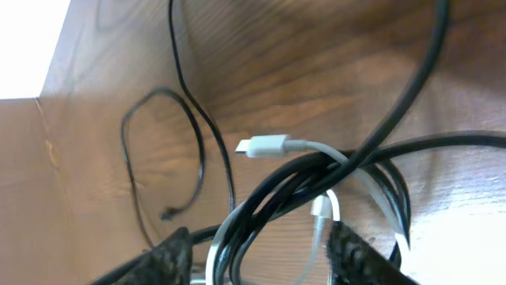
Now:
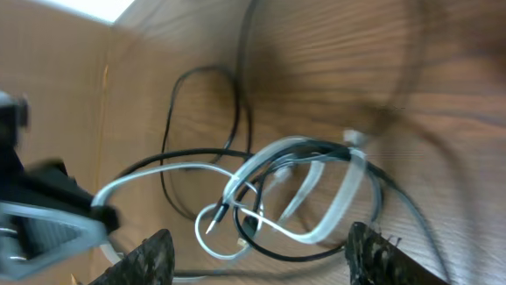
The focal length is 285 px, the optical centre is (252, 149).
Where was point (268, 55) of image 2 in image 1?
[206, 54]
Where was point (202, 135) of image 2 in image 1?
[171, 173]
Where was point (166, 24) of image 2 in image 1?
[89, 71]
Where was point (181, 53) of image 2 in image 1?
[115, 94]
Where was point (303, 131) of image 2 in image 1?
[280, 122]
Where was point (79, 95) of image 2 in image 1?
[29, 183]
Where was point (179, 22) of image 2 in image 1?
[101, 62]
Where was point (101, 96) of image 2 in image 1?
[54, 174]
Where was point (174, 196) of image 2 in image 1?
hidden
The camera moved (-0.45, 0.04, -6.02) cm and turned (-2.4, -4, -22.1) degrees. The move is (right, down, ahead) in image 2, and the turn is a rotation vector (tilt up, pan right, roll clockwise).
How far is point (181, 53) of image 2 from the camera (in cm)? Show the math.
In image 1: (115, 94)
Lens distortion: small
Corrected for the turn = (115, 94) rotated by (2.4, 4, 22.1) degrees = (169, 40)
Disparity in y = 40 − 53 = -13 px
Pixels from centre = 40 − 149 = -109 px
Depth = (focal length × move down − pixels from centre × move ahead) / disparity = (285 × 0.04 − (-109) × (-6.02)) / (-13) = (11.4 − 656.18) / (-13) = -644.78 / (-13) = 49.6 cm
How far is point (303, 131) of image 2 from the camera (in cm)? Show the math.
In image 1: (280, 122)
Lens distortion: small
Corrected for the turn = (280, 122) rotated by (2.4, 4, 22.1) degrees = (310, 126)
Disparity in x = 310 − 303 = 7 px, too small to triangulate
Depth by eye ≈ 28.0 cm
